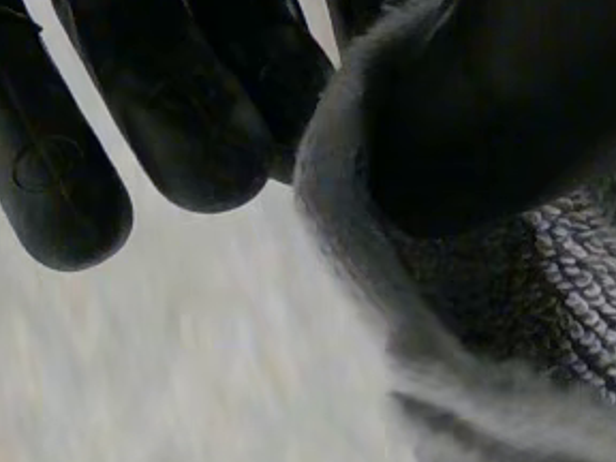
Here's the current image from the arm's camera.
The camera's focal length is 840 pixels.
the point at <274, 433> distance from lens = 626 mm.
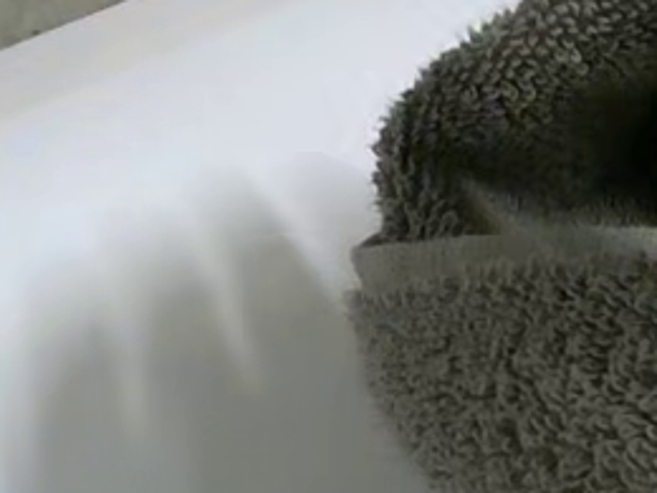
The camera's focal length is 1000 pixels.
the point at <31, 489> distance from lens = 288 mm.
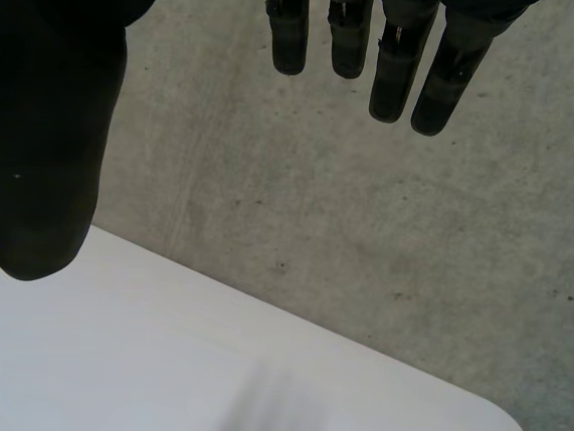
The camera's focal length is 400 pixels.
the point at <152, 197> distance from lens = 728 mm.
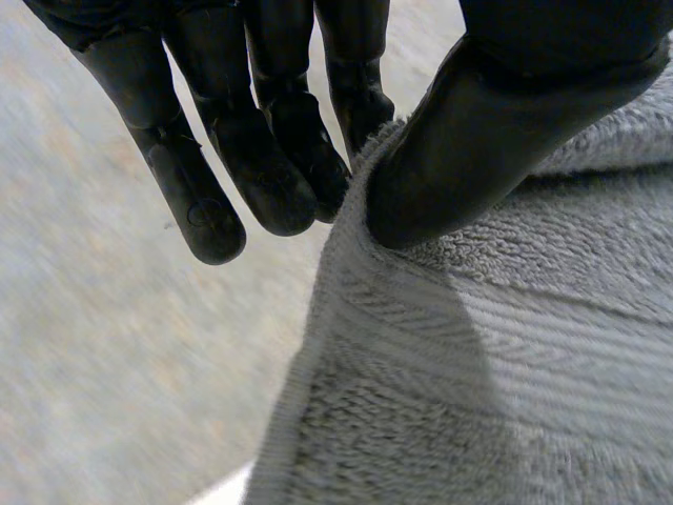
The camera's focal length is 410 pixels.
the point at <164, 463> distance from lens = 474 mm.
